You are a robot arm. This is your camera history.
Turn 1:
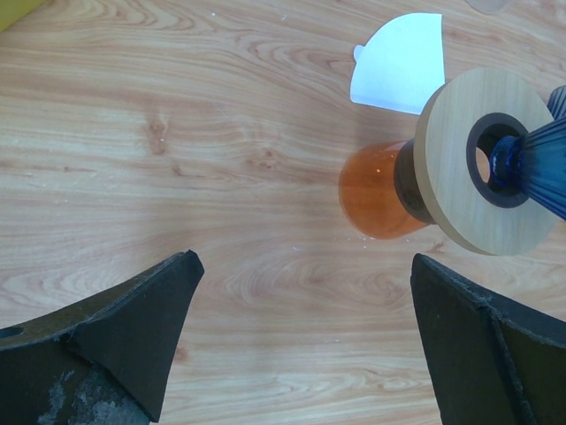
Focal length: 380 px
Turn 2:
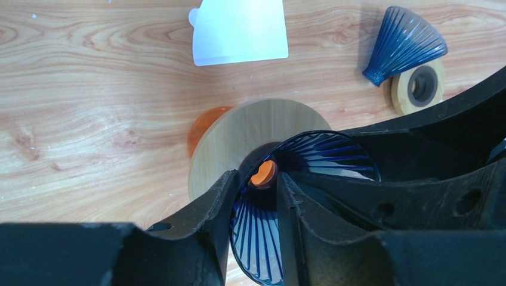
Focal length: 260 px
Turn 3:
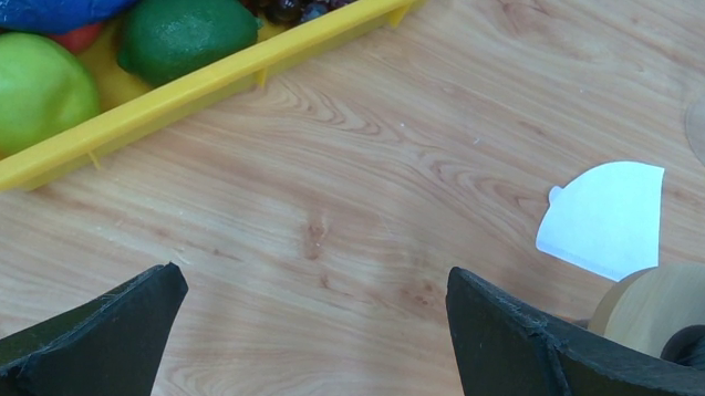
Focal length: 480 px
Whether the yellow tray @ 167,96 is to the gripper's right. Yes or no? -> No
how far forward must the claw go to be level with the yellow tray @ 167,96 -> 14.6 cm
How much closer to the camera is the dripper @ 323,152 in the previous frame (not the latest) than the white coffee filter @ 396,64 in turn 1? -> 23.3 cm
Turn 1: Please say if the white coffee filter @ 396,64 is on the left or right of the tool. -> Right
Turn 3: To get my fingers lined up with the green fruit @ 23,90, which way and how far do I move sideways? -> Left: 14.9 cm
